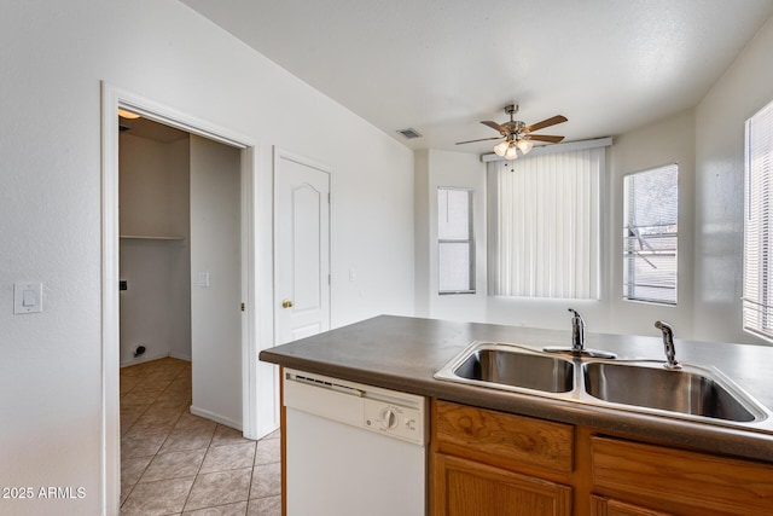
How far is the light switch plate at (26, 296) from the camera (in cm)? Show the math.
Edge pixels: (27, 282), (27, 314)
Actual span ≈ 12.5 cm
Span in pixels = 314 - 282 = 32 px
Focal length ≈ 340 px
Depth = focal length · actual span / span in pixels = 340 · 12.5 / 32 = 132.8 cm
